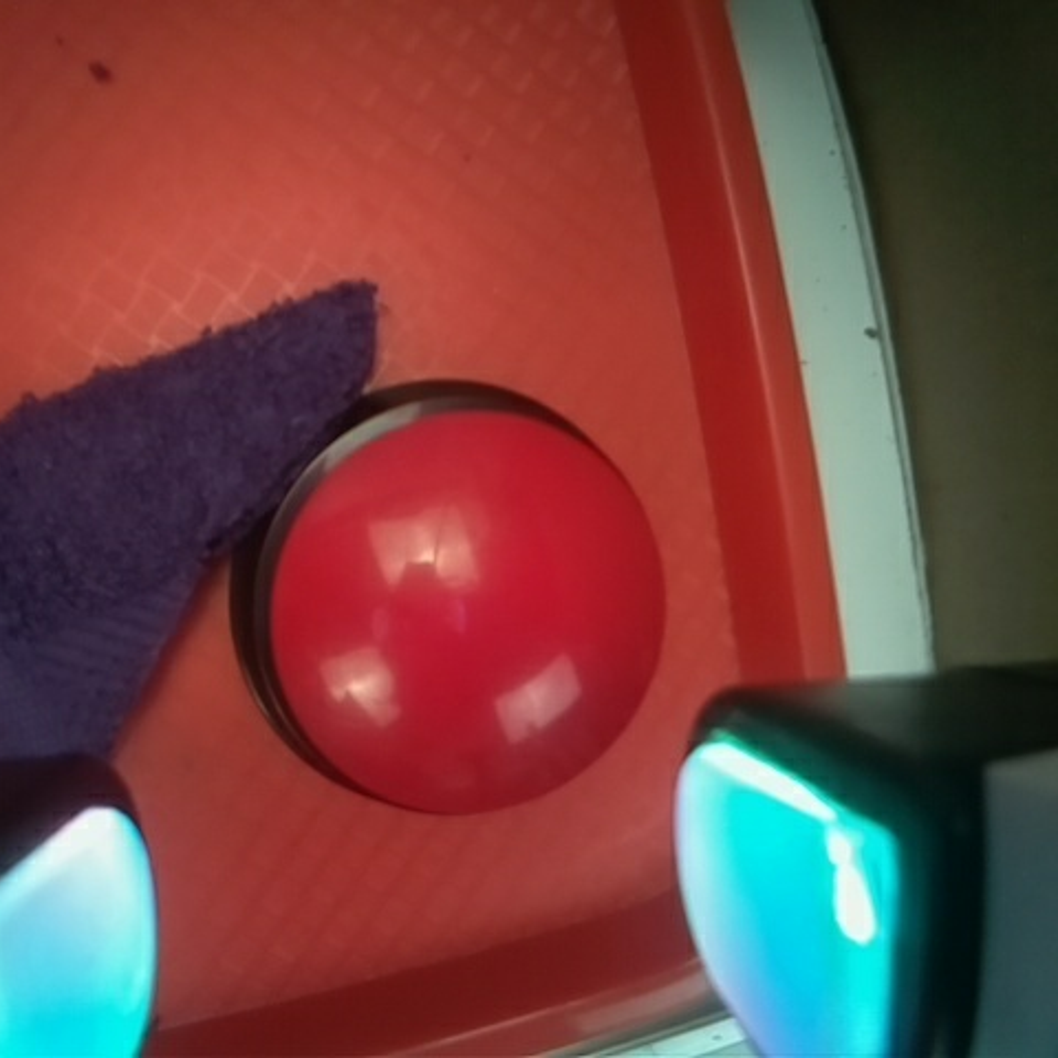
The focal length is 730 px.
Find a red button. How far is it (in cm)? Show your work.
Position in the image: (470, 629)
Edge pixels: (335, 780), (583, 432)
Size in the image = √((583 - 335)² + (780 - 432)²) = 427 px
Physical size ≈ 7.6 cm
Distance = focal length × physical size / size in the image = 730 × 7.6 / 427 = 13.0 cm
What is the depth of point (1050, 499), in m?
0.153
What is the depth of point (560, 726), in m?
0.130
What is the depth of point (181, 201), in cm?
14.8
